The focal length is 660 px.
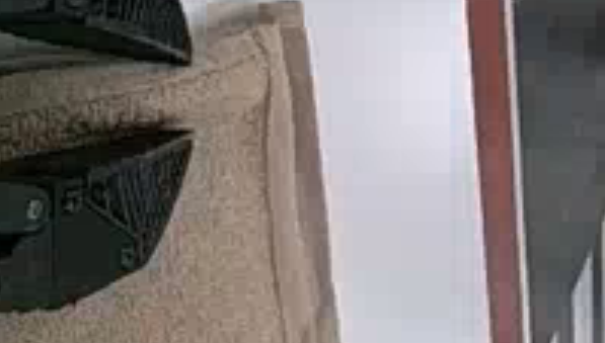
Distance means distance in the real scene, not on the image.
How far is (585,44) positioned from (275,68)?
4.359m

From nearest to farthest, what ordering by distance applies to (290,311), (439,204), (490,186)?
(290,311) < (439,204) < (490,186)

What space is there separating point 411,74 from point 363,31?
0.055 metres

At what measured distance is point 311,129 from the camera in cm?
29.2

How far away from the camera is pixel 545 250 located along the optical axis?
374.7 cm

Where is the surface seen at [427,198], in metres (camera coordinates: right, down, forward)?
(0.075, 0.016, 0.389)

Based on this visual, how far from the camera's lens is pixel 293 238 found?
28.5 centimetres

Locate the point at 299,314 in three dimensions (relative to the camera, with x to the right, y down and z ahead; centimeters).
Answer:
(0.0, 6.0, 29.1)

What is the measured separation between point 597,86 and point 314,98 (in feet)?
15.776

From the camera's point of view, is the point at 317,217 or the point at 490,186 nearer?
the point at 317,217

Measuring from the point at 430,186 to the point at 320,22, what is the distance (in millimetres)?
145

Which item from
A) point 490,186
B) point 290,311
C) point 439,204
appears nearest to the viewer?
point 290,311

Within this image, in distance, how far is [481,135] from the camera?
2.819 metres

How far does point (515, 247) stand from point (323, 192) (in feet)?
10.566

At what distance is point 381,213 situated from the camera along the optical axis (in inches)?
13.79

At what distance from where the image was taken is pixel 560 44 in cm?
366.7

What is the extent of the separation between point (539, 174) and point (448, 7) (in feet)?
11.191

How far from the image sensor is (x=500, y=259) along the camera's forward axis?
316.6cm

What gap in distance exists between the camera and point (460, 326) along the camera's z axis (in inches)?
17.68

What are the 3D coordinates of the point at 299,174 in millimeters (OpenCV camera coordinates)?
(0, 1, 285)

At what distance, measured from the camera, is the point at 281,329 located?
0.284 metres

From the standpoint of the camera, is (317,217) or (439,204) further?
(439,204)
